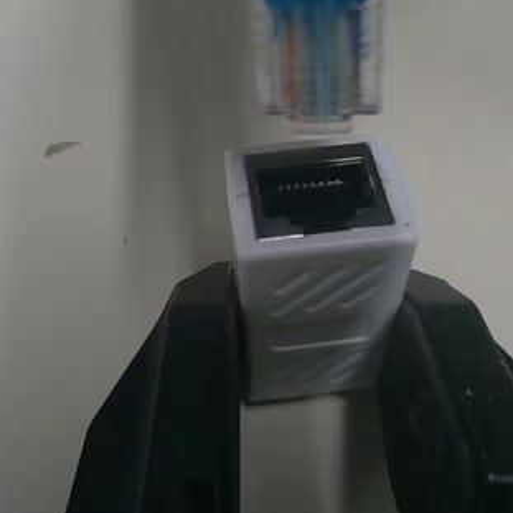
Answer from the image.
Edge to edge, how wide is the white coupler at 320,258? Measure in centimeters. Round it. Probably around 2 centimeters.
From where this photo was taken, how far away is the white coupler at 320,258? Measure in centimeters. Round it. It's 7 centimeters away.
